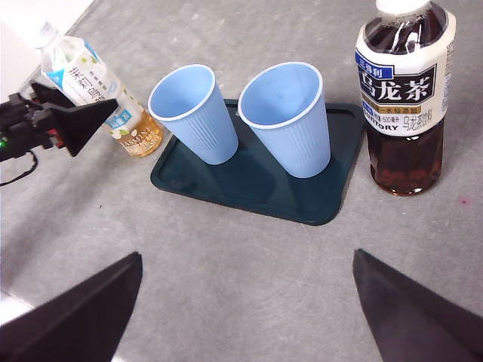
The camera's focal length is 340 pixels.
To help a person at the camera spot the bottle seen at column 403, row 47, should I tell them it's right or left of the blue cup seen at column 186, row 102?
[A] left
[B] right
B
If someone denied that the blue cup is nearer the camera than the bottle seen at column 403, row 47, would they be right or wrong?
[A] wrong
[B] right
B
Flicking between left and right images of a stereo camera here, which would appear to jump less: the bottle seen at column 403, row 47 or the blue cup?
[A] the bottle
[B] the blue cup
B
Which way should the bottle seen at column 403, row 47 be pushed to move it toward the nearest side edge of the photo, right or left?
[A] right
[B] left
A
